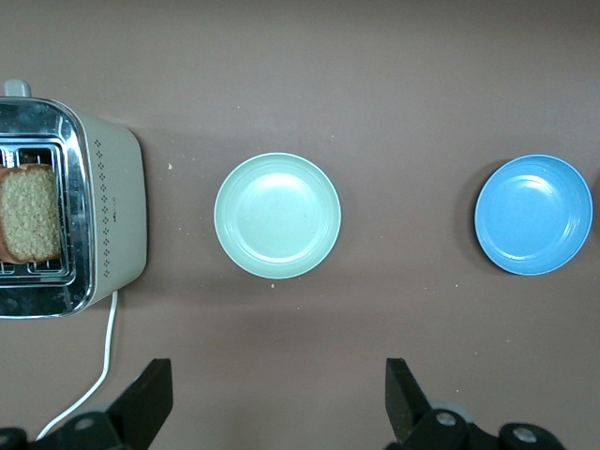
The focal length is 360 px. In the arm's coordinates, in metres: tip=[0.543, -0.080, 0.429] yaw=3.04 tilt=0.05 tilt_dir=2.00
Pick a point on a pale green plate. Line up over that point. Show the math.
Pale green plate: pixel (278, 216)
Going straight down, the gripper lands at: (289, 232)
Offset right in the image ≈ -0.018 m
Offset up in the image ≈ 0.027 m
Image right, in the arm's axes = (cos(yaw), sin(yaw)) = (cos(3.04), sin(3.04)) = (-0.995, 0.101)
Image up, in the arm's axes = (-sin(yaw), cos(yaw)) = (-0.101, -0.995)
Move = offset right × image right + offset up × image up = -0.018 × (-0.995, 0.101) + 0.027 × (-0.101, -0.995) = (0.015, -0.029) m
New position = tip + move = (0.543, -0.080) + (0.015, -0.029) = (0.558, -0.109) m
Distance to move = √(0.015² + (-0.029)²) = 0.033 m
Lined up already (within 0.02 m)? 0.033 ≥ 0.02, so no
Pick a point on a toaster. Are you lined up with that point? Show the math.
Toaster: pixel (113, 226)
Going straight down, the gripper lands at: (289, 232)
Offset right in the image ≈ -0.224 m
Offset up in the image ≈ 0.030 m
Image right, in the arm's axes = (cos(yaw), sin(yaw)) = (cos(3.04), sin(3.04)) = (-0.995, 0.101)
Image up, in the arm's axes = (-sin(yaw), cos(yaw)) = (-0.101, -0.995)
Move = offset right × image right + offset up × image up = -0.224 × (-0.995, 0.101) + 0.030 × (-0.101, -0.995) = (0.220, -0.052) m
New position = tip + move = (0.543, -0.080) + (0.220, -0.052) = (0.763, -0.132) m
Distance to move = √(0.220² + (-0.052)²) = 0.226 m
Lined up (within 0.02 m)? 0.226 ≥ 0.02, so no
